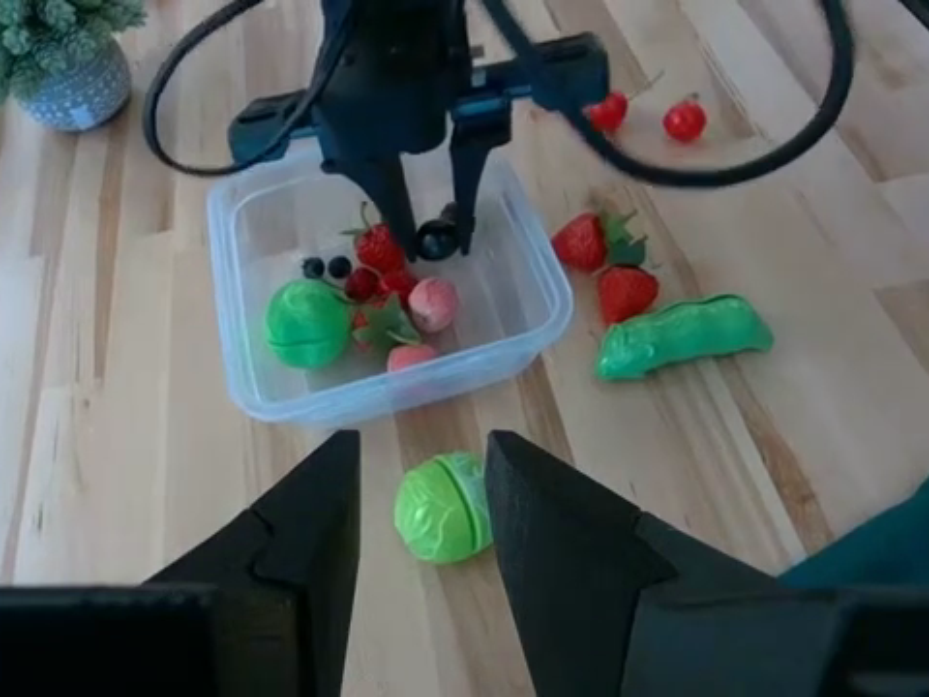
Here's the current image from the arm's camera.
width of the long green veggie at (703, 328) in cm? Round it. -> 3 cm.
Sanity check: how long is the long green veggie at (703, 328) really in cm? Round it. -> 8 cm.
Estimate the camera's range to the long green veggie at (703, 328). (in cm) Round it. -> 32 cm.
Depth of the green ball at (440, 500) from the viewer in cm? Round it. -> 29 cm.
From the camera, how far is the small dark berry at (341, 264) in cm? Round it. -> 39 cm.
